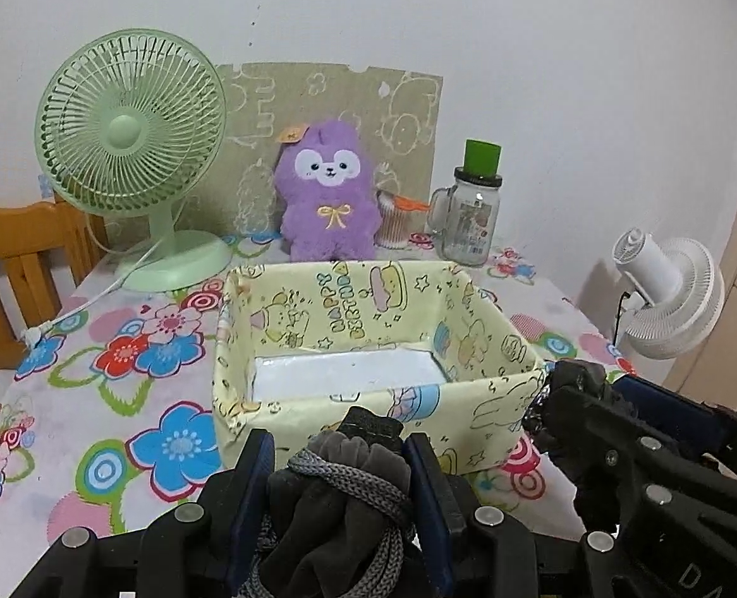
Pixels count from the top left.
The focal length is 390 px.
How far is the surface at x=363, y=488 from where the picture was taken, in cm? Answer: 8.6 cm
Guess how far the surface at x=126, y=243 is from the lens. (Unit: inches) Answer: 22.5 in
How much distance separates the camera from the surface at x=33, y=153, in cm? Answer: 43.8 cm
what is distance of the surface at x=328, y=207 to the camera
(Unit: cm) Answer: 50.4 cm
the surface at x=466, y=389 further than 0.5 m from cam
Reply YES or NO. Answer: NO
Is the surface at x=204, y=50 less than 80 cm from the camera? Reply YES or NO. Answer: YES
